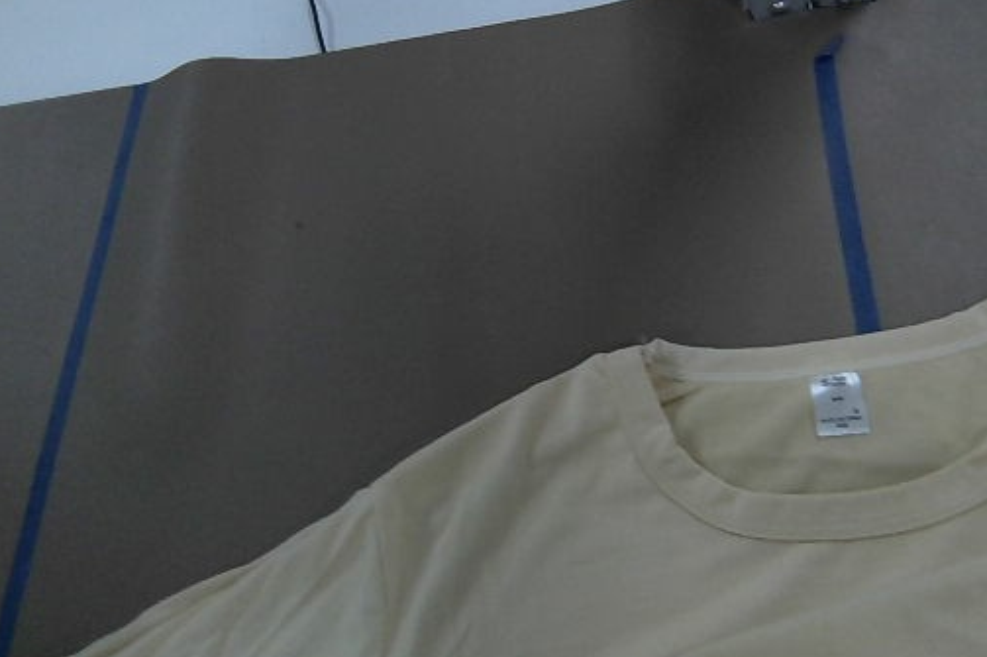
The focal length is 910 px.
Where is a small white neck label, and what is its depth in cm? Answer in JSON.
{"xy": [834, 391], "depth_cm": 37.7}
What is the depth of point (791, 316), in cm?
39.8
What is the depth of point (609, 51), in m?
0.487
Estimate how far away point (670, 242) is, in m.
0.428
